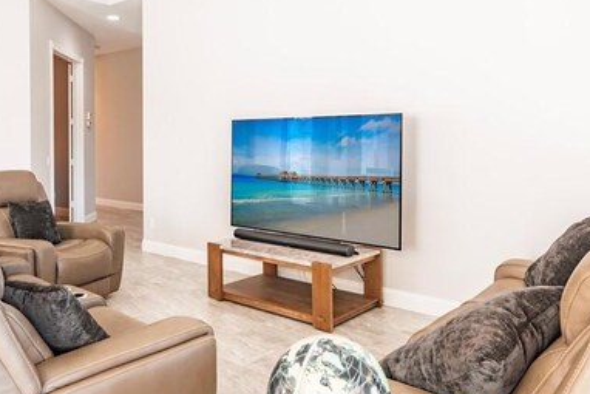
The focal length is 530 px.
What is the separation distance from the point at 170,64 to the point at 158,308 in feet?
8.66

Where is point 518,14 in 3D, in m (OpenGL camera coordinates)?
(1.41, 1.16, -3.30)

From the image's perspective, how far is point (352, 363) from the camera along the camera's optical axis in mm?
1026

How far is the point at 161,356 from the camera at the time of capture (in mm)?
1787

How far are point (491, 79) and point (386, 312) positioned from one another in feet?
5.82

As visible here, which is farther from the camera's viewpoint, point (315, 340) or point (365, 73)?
point (365, 73)

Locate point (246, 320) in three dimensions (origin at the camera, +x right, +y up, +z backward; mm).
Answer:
(-336, -836, -3751)

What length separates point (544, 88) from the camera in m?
3.26

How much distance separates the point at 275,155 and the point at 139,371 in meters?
2.70

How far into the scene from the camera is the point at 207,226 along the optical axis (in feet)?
17.3

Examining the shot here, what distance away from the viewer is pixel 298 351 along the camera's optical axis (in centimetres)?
106

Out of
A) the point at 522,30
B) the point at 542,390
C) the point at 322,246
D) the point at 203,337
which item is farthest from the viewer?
the point at 322,246

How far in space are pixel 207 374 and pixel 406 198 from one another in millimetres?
2329

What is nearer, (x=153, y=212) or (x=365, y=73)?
(x=365, y=73)

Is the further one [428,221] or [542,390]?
[428,221]

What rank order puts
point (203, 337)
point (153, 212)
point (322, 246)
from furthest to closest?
point (153, 212)
point (322, 246)
point (203, 337)

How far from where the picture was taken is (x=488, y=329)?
1.37 metres

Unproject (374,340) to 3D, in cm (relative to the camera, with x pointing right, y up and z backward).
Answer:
(49, -87, -340)

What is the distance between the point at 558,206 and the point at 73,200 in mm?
6533

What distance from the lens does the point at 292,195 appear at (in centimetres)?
418

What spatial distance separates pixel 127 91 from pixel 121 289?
585cm

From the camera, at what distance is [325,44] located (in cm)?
420

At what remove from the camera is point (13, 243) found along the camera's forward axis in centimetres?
371
